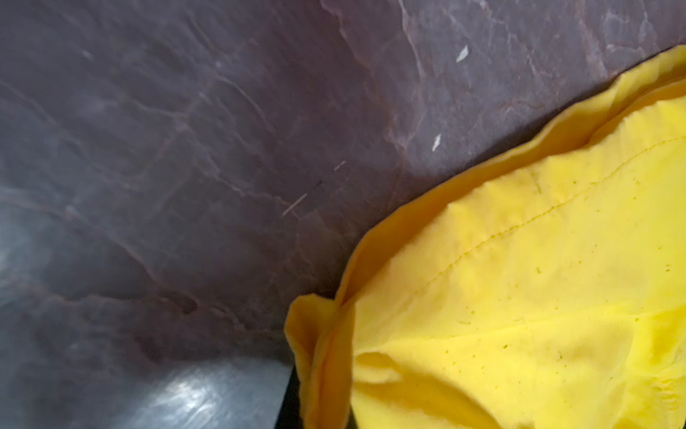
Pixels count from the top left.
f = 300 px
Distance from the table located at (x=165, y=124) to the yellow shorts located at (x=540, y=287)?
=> 163 mm
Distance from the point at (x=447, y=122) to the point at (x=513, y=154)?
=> 38 mm
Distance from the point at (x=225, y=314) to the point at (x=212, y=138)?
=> 47 mm
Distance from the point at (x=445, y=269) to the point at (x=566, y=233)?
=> 74 mm
